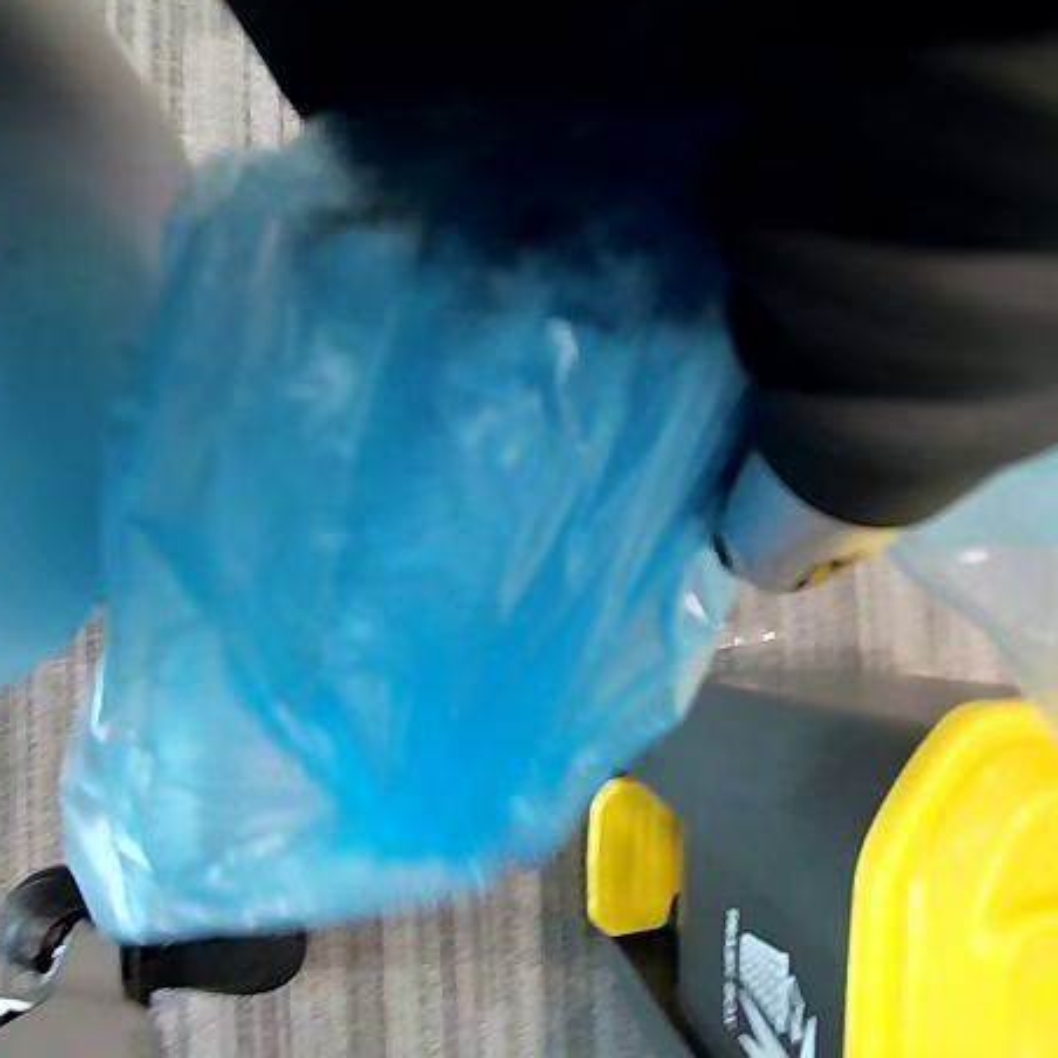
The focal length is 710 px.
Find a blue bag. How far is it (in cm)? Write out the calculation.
Location: (417, 584)
Edges: (111, 505), (732, 598)
Apparent size = √((732 − 111)² + (598 − 505)²) = 628 px
True size ≈ 8.9 cm
Distance = focal length × true size ÷ apparent size = 710 × 8.9 ÷ 628 = 10.1 cm
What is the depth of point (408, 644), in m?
0.105
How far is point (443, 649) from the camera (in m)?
0.105
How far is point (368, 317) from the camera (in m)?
0.088
